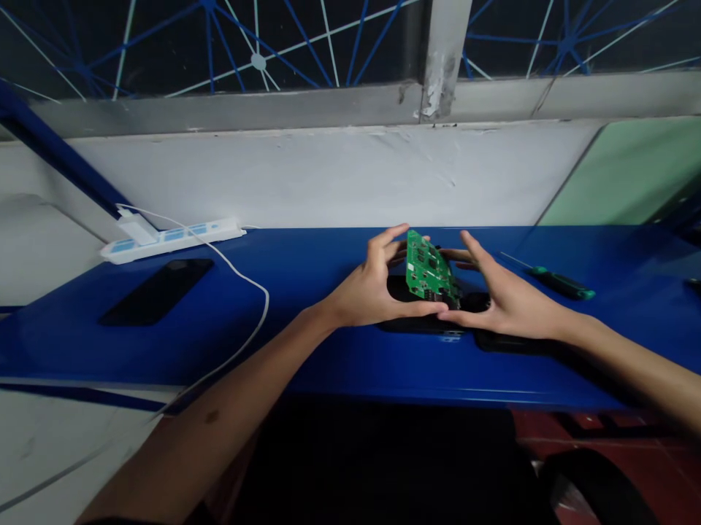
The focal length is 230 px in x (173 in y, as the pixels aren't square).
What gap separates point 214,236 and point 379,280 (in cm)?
42.1

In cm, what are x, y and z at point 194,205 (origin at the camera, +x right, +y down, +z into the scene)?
(-34.0, -16.5, 53.8)

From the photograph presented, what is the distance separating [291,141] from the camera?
1.274ft

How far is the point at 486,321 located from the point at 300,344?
18.2 cm

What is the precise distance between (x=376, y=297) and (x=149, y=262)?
0.489 metres

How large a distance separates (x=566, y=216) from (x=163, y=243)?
0.831m

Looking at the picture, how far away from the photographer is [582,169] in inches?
14.12

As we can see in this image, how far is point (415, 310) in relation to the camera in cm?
21.1

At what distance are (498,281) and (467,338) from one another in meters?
0.105

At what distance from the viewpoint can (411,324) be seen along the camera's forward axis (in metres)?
0.277

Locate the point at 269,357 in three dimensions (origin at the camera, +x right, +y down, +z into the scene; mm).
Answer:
(-72, 114, 219)

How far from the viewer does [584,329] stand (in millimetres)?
193

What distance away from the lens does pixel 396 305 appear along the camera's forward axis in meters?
0.215

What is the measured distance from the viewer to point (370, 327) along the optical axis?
0.923ft

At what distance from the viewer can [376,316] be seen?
0.711 feet

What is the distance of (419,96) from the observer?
362mm

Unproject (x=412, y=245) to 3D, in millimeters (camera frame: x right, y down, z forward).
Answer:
(66, -24, 233)
